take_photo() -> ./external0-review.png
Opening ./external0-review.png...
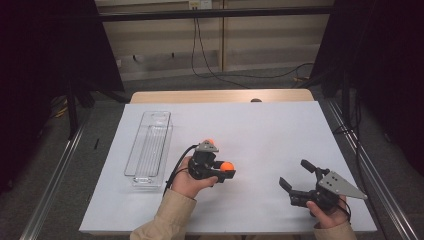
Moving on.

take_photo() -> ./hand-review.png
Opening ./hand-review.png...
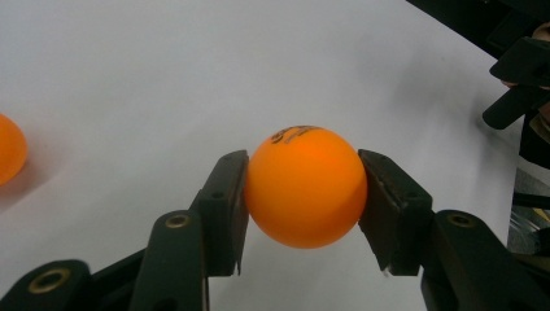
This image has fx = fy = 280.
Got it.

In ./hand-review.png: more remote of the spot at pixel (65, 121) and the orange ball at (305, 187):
the spot at pixel (65, 121)
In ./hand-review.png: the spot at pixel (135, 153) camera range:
16.7 centimetres
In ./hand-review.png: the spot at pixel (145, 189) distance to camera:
15.8 centimetres
